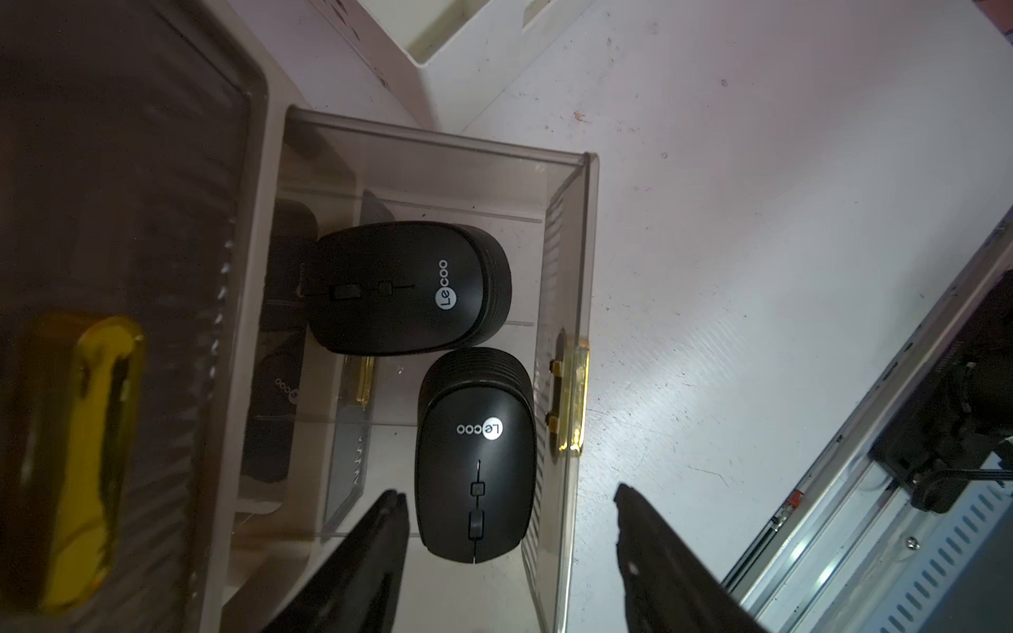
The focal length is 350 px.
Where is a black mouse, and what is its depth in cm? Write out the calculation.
Pixel: (409, 288)
Endpoints: (404, 222), (411, 353)
Size in pixels = sqrt((411 - 404)^2 + (353 - 222)^2) = 131 px
Actual size ≈ 5.6 cm
Depth = focal length * actual size / size in pixels = 350 * 5.6 / 131 = 15.0 cm
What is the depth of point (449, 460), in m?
0.16
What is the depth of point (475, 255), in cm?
16.1
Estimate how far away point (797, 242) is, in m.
0.29
